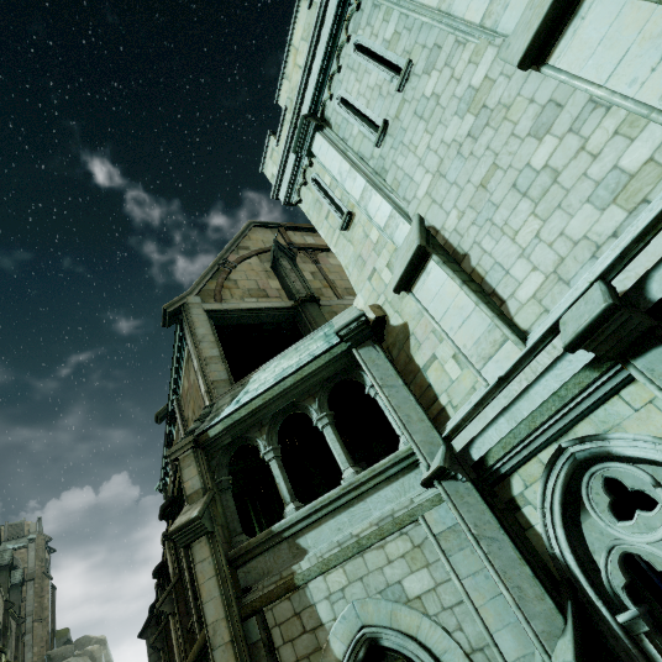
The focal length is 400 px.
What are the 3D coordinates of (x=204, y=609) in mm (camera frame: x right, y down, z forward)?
(-2224, 4877, 6603)

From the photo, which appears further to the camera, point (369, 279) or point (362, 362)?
point (369, 279)

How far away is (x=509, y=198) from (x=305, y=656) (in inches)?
300

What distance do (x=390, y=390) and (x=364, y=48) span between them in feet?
25.4

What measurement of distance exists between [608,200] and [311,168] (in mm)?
7854

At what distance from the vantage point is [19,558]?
145 feet

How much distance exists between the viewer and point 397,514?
657 centimetres

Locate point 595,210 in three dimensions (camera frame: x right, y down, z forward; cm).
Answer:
(305, -138, 482)

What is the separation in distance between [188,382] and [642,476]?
12.6m

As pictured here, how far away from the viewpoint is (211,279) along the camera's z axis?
14771 mm

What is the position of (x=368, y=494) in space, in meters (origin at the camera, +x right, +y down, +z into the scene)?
(0.66, 2.98, 7.09)

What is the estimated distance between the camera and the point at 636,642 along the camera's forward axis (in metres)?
4.83

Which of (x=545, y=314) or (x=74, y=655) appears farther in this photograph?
(x=74, y=655)

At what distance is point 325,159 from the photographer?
32.5ft

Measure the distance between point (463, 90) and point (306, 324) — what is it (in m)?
8.95

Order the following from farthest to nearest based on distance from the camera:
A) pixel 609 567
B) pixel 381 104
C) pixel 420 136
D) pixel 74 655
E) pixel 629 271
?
pixel 74 655
pixel 381 104
pixel 420 136
pixel 609 567
pixel 629 271

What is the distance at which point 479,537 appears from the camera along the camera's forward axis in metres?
5.66

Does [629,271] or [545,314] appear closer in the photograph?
[629,271]

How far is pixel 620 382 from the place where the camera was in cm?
465

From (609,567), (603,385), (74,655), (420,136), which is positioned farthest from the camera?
(74,655)

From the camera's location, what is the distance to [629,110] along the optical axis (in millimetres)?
4239

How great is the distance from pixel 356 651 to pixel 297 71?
13.0 metres

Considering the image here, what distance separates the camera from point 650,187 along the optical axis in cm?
437
